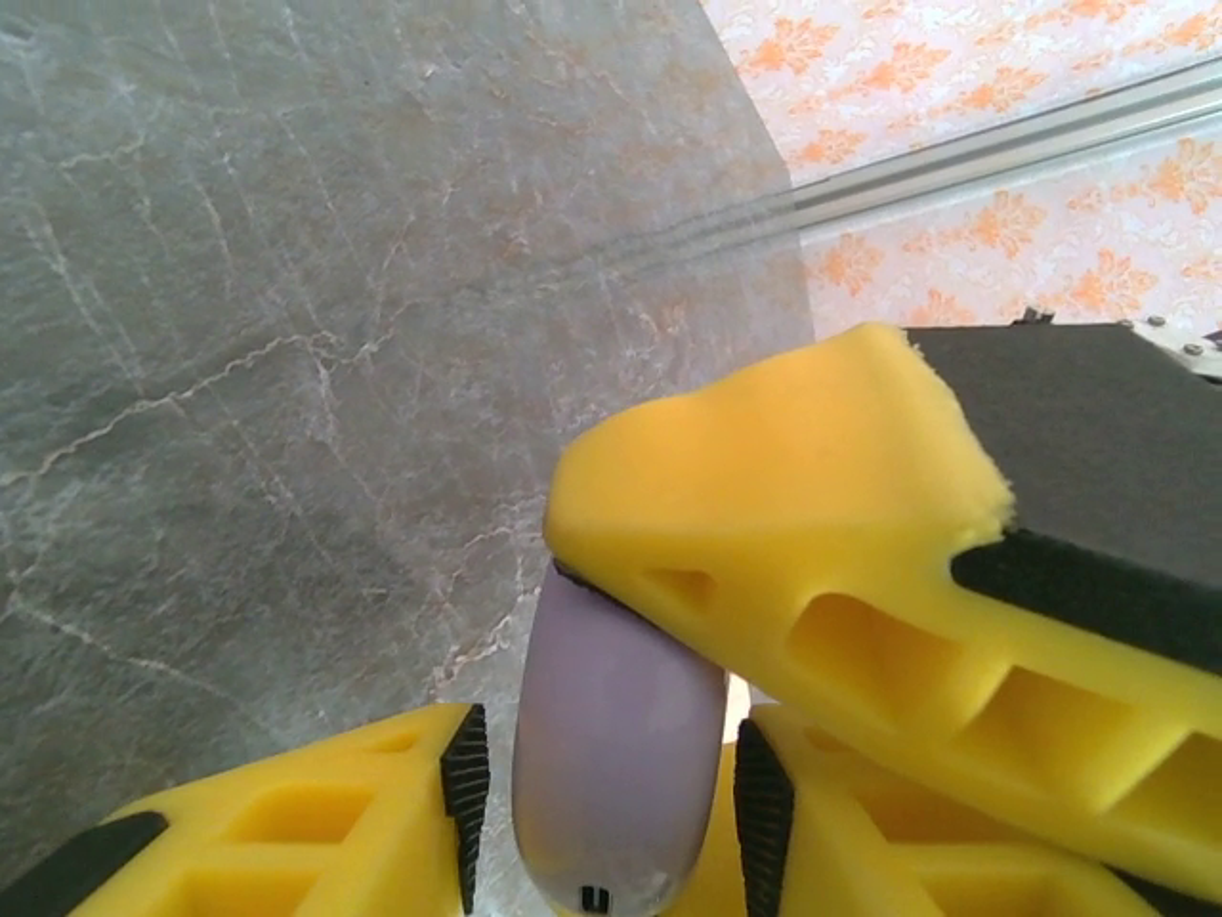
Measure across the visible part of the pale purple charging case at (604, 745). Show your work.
Real span ≈ 1.9 cm
Edge pixels: (515, 734), (716, 760)
Apparent span = sqrt((716 - 515)^2 + (760 - 734)^2) = 203 px
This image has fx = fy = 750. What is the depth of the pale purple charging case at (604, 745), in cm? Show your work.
Distance from the camera = focal length * real span / apparent span = 750 * 1.9 / 203 = 7.0 cm
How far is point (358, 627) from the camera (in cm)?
12.0
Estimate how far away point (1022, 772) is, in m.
0.057
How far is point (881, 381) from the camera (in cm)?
6.6
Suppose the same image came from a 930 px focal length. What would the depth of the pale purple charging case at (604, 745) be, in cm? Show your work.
Distance from the camera = focal length * real span / apparent span = 930 * 1.9 / 203 = 8.7 cm
